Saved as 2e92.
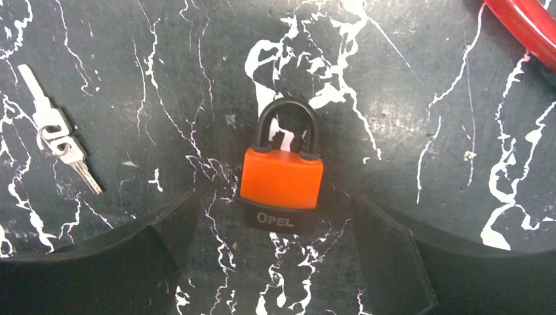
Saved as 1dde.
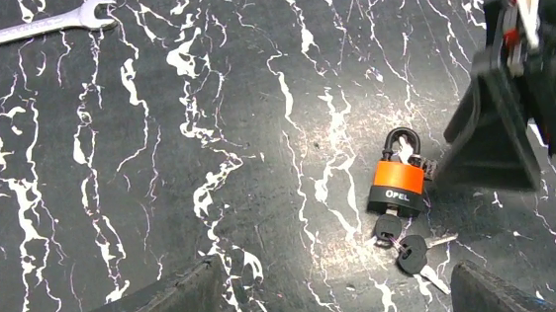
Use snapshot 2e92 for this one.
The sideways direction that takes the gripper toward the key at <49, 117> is left.
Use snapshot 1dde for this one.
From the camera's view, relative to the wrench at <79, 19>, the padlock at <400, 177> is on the right.
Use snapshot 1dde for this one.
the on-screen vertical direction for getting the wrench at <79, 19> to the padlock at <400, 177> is down
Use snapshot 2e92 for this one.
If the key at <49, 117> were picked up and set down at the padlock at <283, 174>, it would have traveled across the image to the right.
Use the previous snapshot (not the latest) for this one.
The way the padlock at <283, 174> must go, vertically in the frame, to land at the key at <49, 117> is up.
